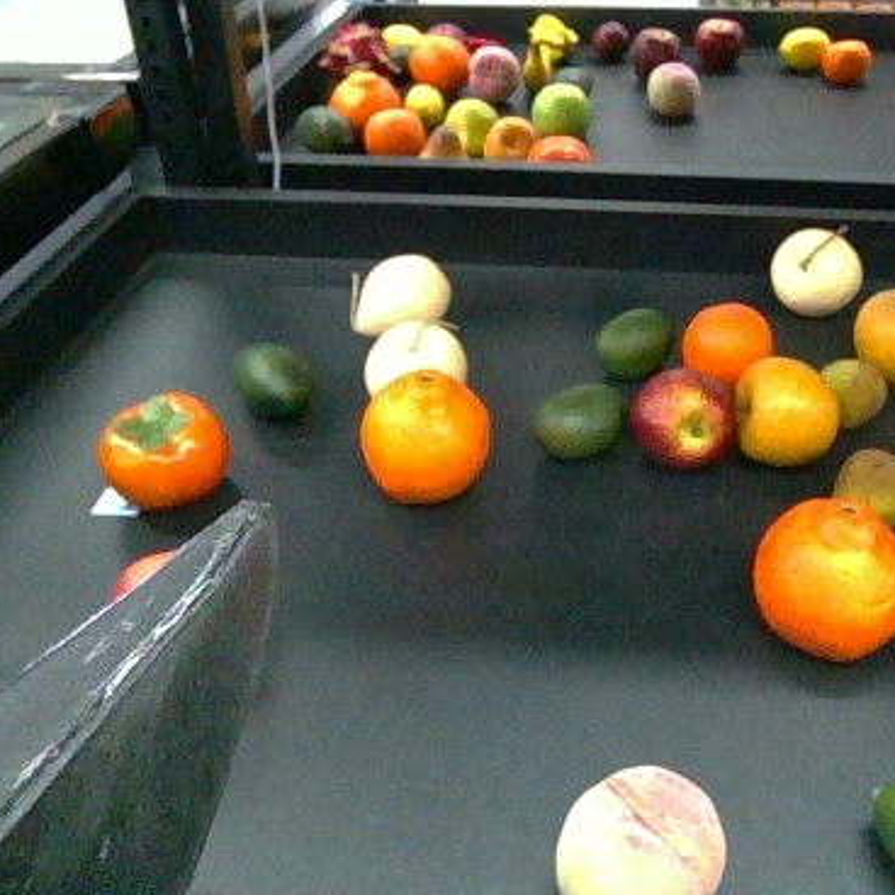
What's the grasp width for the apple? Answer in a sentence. I'd estimate 0.081 m.
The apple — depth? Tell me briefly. Looks like 0.743 m.
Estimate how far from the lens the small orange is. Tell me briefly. Close to 0.817 m.
